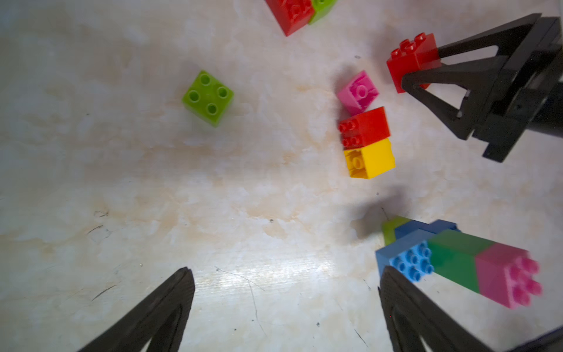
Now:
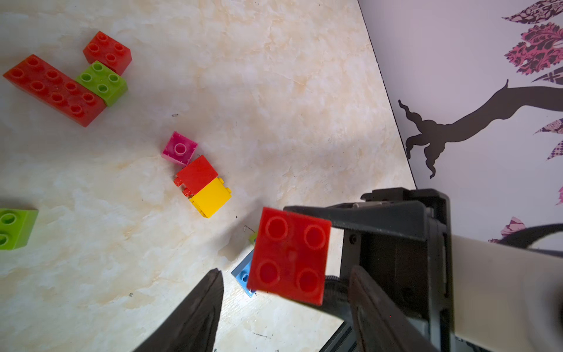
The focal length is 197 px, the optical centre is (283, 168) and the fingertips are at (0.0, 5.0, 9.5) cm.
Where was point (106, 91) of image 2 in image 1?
[321, 3]
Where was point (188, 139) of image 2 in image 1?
[371, 84]
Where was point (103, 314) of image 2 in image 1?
[247, 226]
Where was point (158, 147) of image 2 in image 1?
[334, 83]
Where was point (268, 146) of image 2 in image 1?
[429, 131]
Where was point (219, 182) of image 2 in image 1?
[388, 145]
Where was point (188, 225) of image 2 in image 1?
[335, 178]
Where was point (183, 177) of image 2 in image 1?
[361, 121]
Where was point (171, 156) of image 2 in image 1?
[353, 95]
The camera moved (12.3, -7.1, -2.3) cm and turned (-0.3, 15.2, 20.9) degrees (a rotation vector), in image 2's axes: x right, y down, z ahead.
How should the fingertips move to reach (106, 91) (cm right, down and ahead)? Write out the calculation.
Match in image 1: (321, 3)
Lens distortion: small
Without the rotation = (321, 3) rotated by (0.3, -15.2, -20.9) degrees = (206, 4)
Disparity in x = 206 - 106 = 100 px
Pixels from centre = 206 - 283 = -77 px
Depth = (focal length * move right - pixels from centre * move ahead) / disparity = (197 * 12.3 - (-77) * (-2.3)) / 100 = (2423.1 - 177.1) / 100 = 2246 / 100 = 22.5 cm
Right of the camera ≈ -20.3 cm
Down from the camera ≈ -8.2 cm
Offset = (right, down, depth) - fingertips = (-20.3, -8.2, 22.5) - (0.0, 5.0, 9.5) = (-20.3, -13.2, 13.0) cm
Would closing now pinch that exact spot? no
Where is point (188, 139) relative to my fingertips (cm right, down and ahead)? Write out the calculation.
Match in image 1: (371, 84)
Lens distortion: small
Without the rotation = (371, 84) rotated by (0.3, -15.2, -20.9) degrees = (282, 72)
Disparity in x = 282 - 188 = 94 px
Pixels from centre = 282 - 283 = -1 px
Depth = (focal length * move right - pixels from centre * move ahead) / disparity = (197 * 12.3 - (-1) * (-2.3)) / 94 = (2423.1 - 2.3) / 94 = 2420.8 / 94 = 25.8 cm
Right of the camera ≈ -12.5 cm
Down from the camera ≈ -3.5 cm
Offset = (right, down, depth) - fingertips = (-12.5, -3.5, 25.8) - (0.0, 5.0, 9.5) = (-12.5, -8.5, 16.3) cm
Would closing now pinch that exact spot? no
